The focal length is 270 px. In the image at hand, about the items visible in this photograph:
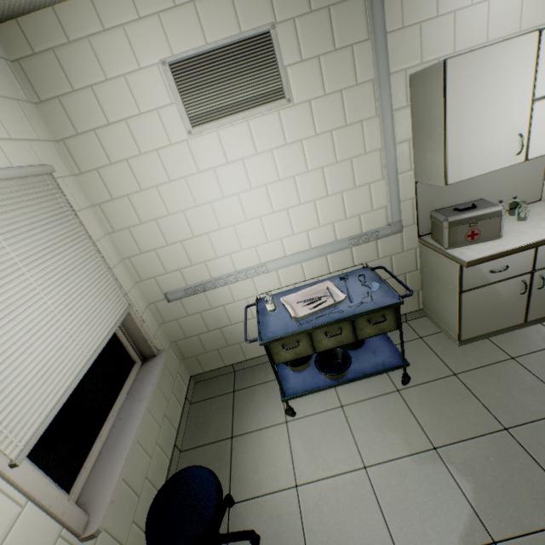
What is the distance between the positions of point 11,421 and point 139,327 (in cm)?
120

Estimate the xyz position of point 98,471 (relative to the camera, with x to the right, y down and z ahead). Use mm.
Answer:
(-1042, 1190, 1631)

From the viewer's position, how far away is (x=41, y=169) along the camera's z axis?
5.63ft

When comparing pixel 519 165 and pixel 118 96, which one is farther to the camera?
pixel 519 165

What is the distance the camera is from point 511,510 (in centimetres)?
153

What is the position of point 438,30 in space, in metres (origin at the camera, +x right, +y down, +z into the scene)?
(1.21, -1.76, 1.98)

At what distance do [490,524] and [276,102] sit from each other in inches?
117

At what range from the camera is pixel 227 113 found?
6.77 ft

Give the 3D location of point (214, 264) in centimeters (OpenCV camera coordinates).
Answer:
(-55, -8, 257)

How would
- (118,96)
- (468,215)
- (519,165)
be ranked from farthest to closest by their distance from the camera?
(519,165), (468,215), (118,96)

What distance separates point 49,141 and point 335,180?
7.22 feet

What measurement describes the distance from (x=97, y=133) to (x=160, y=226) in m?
0.80

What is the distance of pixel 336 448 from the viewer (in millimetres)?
2074

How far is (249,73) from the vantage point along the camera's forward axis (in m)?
1.98

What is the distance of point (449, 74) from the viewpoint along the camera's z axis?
1742 mm

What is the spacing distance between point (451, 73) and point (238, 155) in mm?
1532

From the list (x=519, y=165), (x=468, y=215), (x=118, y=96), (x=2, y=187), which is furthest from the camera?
(x=519, y=165)

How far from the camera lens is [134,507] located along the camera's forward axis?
1748 mm

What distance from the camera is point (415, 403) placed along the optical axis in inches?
87.0

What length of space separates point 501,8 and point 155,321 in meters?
3.76

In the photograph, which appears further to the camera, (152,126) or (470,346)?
(470,346)

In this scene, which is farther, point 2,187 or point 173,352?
point 173,352

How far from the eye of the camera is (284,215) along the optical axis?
96.1 inches
